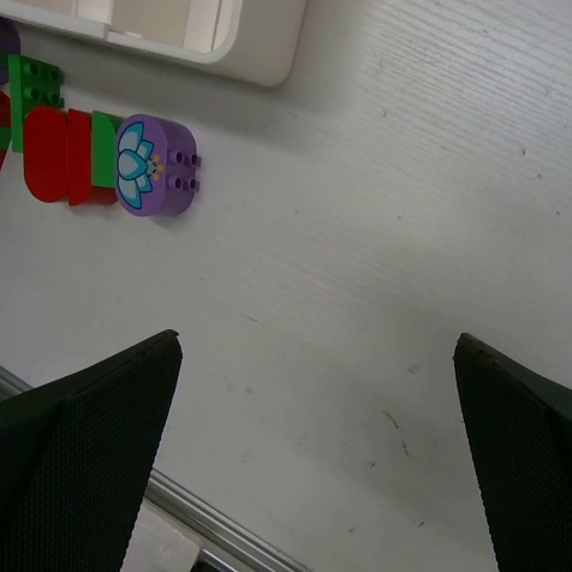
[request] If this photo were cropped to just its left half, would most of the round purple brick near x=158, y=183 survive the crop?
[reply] Yes
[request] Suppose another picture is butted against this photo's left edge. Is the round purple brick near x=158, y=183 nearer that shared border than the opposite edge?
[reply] Yes
